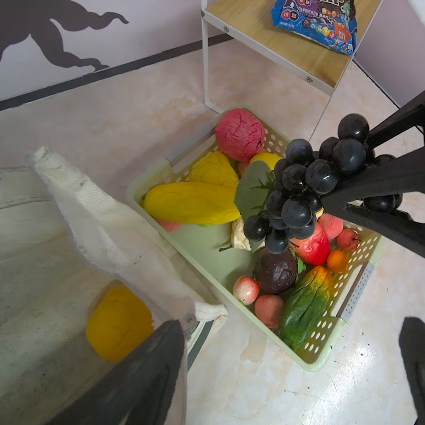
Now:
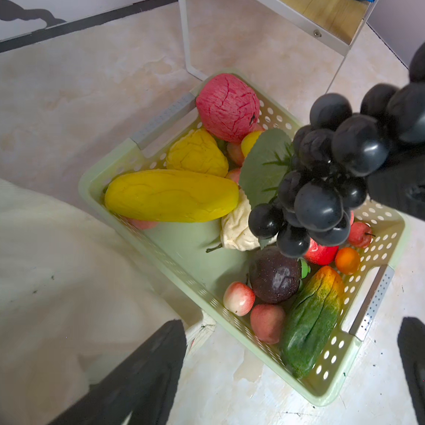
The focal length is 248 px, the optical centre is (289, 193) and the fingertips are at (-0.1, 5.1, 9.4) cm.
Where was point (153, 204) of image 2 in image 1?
[182, 208]
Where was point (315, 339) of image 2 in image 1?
[308, 319]
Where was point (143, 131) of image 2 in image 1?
[174, 152]
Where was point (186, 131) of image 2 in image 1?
[206, 153]
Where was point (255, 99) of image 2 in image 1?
[261, 128]
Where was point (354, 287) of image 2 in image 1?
[342, 283]
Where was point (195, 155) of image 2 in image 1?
[213, 172]
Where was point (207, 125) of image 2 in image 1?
[223, 148]
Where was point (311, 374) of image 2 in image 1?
[304, 348]
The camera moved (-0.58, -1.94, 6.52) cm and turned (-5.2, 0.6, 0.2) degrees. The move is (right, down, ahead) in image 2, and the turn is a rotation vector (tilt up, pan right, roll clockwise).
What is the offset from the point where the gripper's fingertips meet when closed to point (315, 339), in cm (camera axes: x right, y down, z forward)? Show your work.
Same point in image 1: (308, 319)
Lens distortion: small
With the camera's turn undone = (308, 319) rotated by (5.2, -0.6, -0.2) degrees = (305, 292)
Disparity in y = 292 − 339 = -47 px
Pixels from centre = 292 − 193 = 99 px
Depth = (focal length × move down − pixels from centre × move ahead) / disparity = (248 × (-1.94) − 99 × 6.52) / (-47) = (-481.12 − 645.48) / (-47) = -1126.6 / (-47) = 24.0 cm
Right of the camera ≈ 2.4 cm
Down from the camera ≈ 13.3 cm
Offset = (right, down, depth) − fingertips = (2.4, 13.3, 24.0) − (-0.1, 5.1, 9.4) = (2.5, 8.2, 14.6) cm
Between the fingers? no
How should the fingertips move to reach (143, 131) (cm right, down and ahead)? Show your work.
Same point in image 1: (174, 152)
Lens distortion: small
With the camera's turn undone = (174, 152) rotated by (5.2, -0.6, -0.2) degrees = (168, 129)
Disparity in x = 168 − 143 = 25 px
Pixels from centre = 168 − 289 = -121 px
Depth = (focal length × move right − pixels from centre × move ahead) / disparity = (248 × (-0.58) − (-121) × 6.52) / 25 = (-143.84 − (-788.92)) / 25 = 645.08 / 25 = 25.8 cm
Right of the camera ≈ -15.3 cm
Down from the camera ≈ -6.0 cm
Offset = (right, down, depth) − fingertips = (-15.3, -6.0, 25.8) − (-0.1, 5.1, 9.4) = (-15.2, -11.1, 16.4) cm
Between the fingers? no
